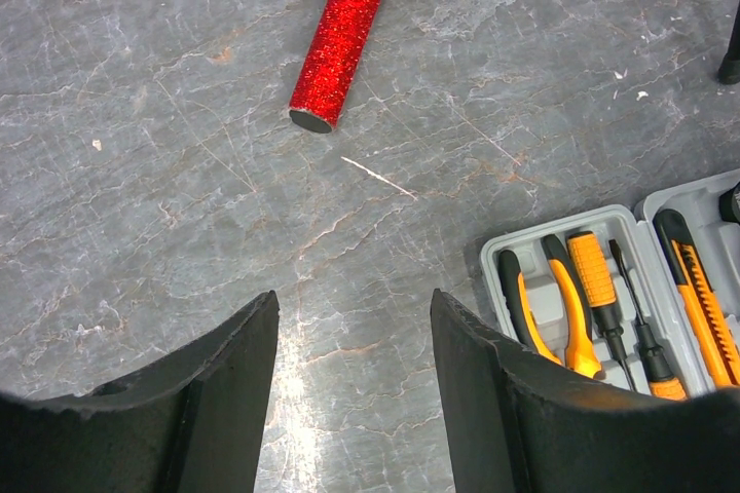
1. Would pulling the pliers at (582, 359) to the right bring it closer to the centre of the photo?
No
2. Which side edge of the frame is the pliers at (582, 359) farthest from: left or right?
Left
